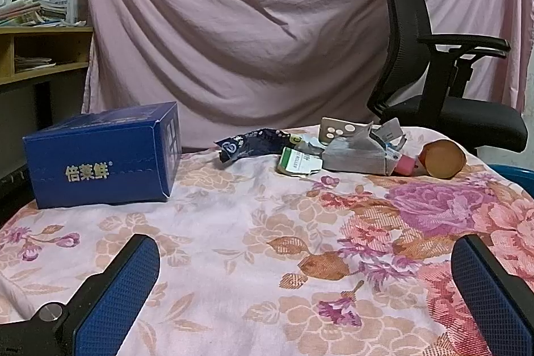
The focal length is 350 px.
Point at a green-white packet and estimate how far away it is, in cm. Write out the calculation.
Pixel: (297, 163)
Edge pixels: (279, 158), (318, 171)
Apparent size = √((318 - 279)² + (171 - 158)²) = 41 px
True size ≈ 4.8 cm
Distance = focal length × true size / apparent size = 350 × 4.8 / 41 = 41.0 cm
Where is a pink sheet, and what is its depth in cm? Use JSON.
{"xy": [300, 4], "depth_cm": 119.5}
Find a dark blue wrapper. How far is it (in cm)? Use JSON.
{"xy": [251, 143], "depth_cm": 42.9}
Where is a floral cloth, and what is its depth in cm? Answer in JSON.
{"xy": [276, 266], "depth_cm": 24.0}
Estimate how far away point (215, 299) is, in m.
0.196
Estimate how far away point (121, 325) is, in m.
0.078
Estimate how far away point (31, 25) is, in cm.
85.3
